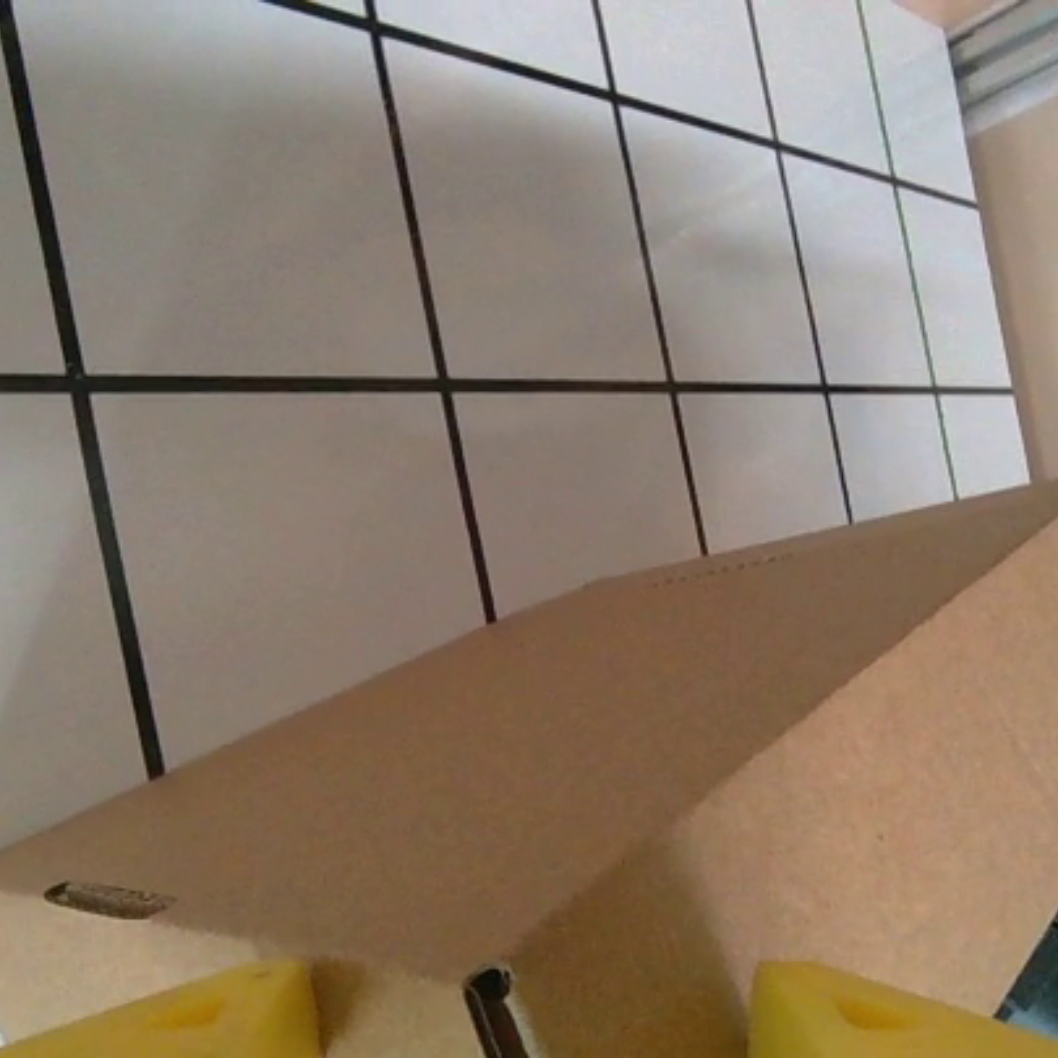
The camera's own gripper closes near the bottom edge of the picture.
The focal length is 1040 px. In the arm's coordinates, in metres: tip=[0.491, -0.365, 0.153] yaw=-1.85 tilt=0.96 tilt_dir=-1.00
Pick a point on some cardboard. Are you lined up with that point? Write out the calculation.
Cardboard: pixel (803, 706)
Going straight down, the gripper lands at: (525, 1009)
Error right in the picture ≈ 0.034 m
Error up in the picture ≈ 0.030 m
Picture right, in the arm's axes = (cos(yaw), sin(yaw)) = (cos(-1.85), sin(-1.85)) = (-0.276, -0.961)
Picture up, in the arm's axes = (-sin(yaw), cos(yaw)) = (0.961, -0.276)
Move = error right × picture right + error up × picture up = 0.034 × (-0.276, -0.961) + 0.030 × (0.961, -0.276) = (0.019, -0.041) m
Goal = tip + move = (0.491, -0.365) + (0.019, -0.041) = (0.510, -0.406) m
Length of the move = √(0.019² + (-0.041)²) = 0.045 m
Lined up (within 0.02 m)? 0.045 ≥ 0.02, so no
